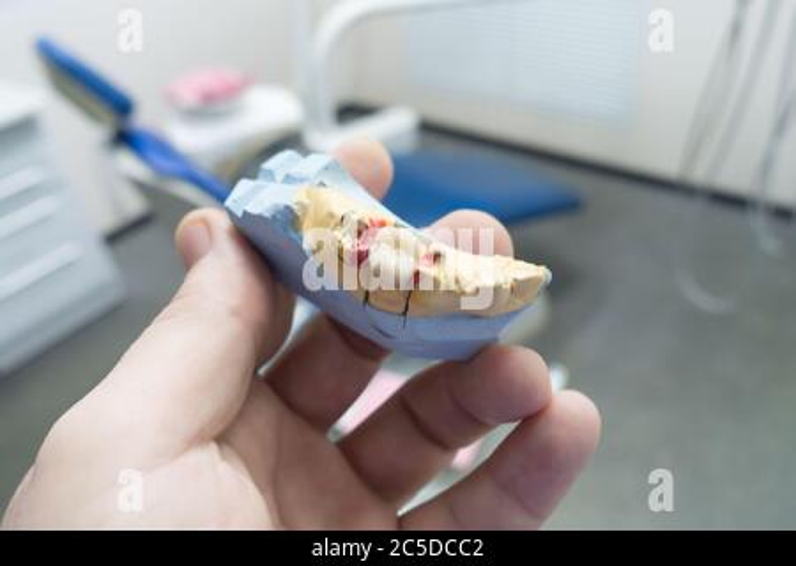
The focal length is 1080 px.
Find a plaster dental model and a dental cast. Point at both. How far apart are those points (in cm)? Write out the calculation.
Plaster dental model: at (377, 262), depth ≈ 22.6 cm
Dental cast: at (407, 262), depth ≈ 22.6 cm
Difference in the image plane ≈ 0.6 cm
Depth difference = 22.6 − 22.6 = 0.0 cm
Distance = √(difference in the image plane² + depth difference²) = √(0.6² + 0.0²) = 0.6 cm
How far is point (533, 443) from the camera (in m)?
0.287
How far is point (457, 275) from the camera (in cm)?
22.6
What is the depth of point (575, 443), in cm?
28.3
